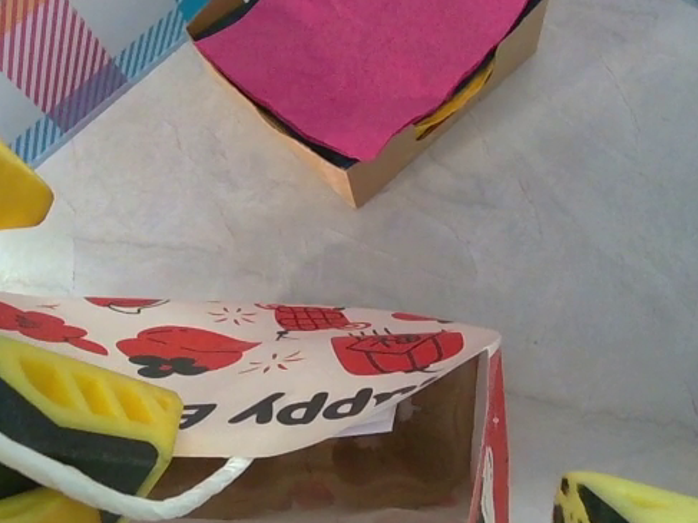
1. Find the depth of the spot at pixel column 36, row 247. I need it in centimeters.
48.0 cm
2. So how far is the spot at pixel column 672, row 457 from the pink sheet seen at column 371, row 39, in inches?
14.3 in
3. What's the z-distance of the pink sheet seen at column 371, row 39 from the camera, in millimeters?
452 mm
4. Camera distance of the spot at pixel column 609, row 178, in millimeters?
433 mm
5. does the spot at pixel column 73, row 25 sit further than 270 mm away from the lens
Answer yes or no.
yes
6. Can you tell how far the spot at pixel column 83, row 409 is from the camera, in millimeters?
95 mm
